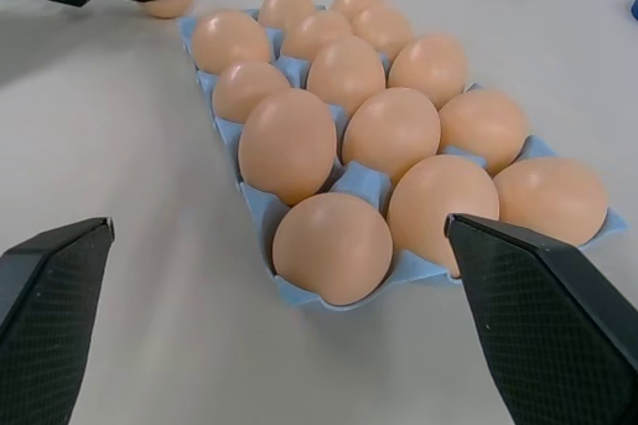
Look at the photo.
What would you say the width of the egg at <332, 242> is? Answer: 0.040 metres
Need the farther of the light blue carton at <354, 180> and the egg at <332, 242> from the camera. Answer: the light blue carton
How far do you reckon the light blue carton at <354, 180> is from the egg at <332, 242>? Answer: 0.042 metres
